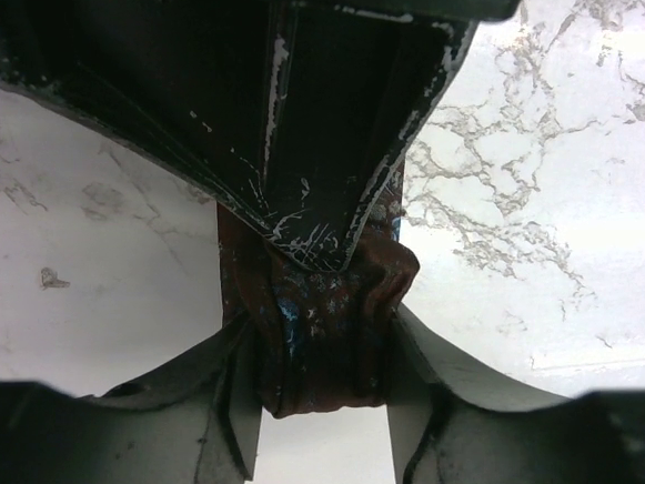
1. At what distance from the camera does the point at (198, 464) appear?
2.4 inches
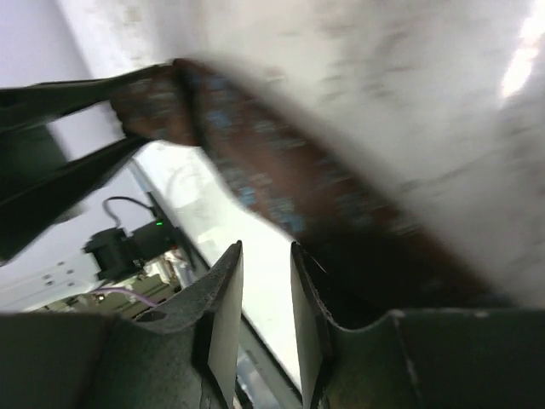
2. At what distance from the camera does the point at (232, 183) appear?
6.6 inches
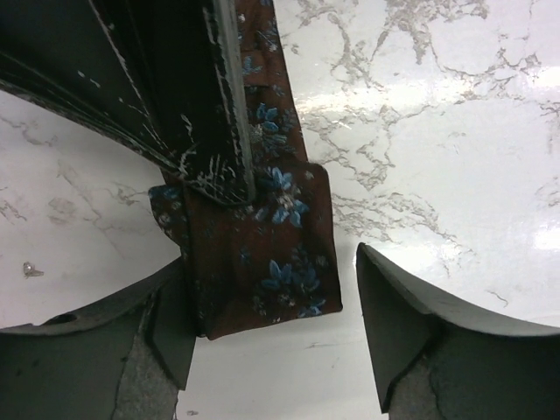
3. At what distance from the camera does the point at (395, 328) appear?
4.0 inches
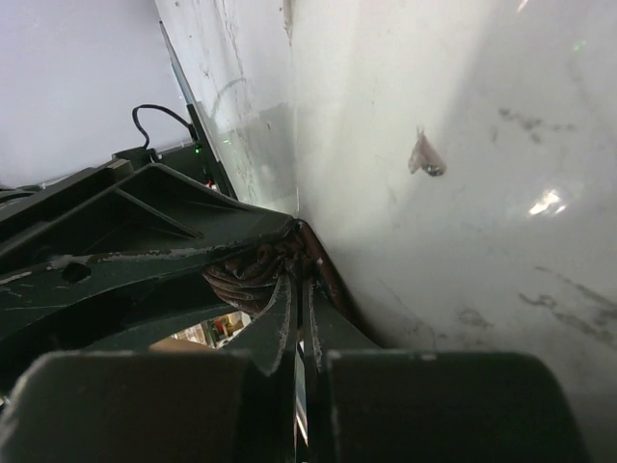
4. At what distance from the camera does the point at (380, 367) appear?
1.3 inches
